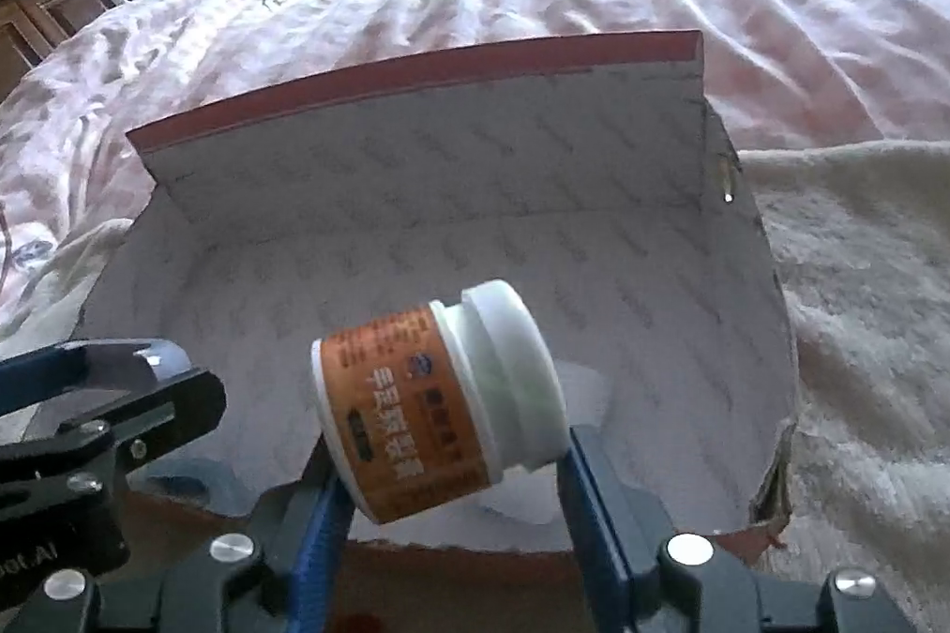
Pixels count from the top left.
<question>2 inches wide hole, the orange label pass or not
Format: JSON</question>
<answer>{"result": true}</answer>
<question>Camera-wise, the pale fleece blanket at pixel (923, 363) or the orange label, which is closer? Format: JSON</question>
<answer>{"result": "orange label"}</answer>
